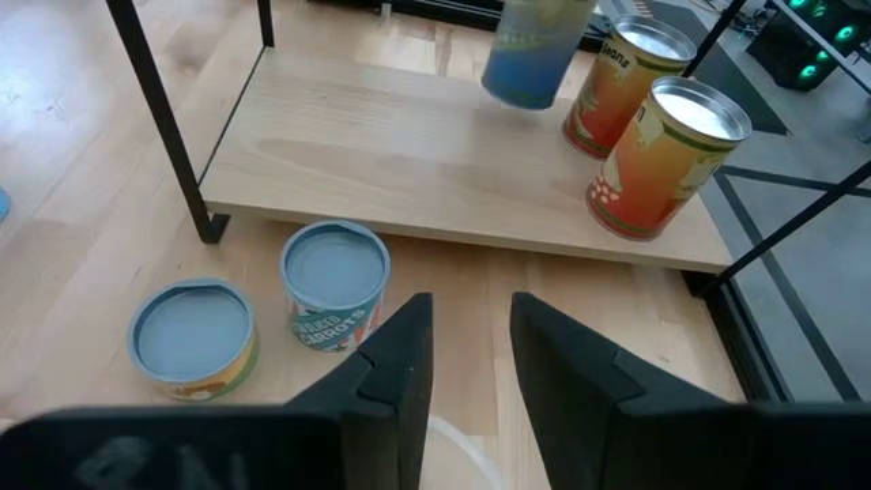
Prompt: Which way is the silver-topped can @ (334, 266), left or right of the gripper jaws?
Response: Left

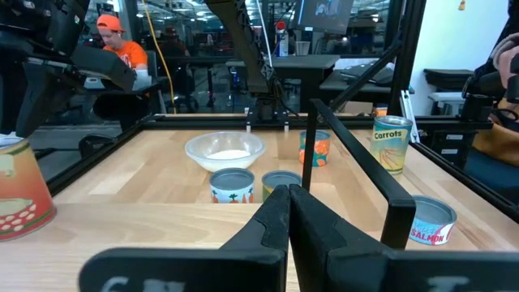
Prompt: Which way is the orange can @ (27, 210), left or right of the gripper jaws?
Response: Left

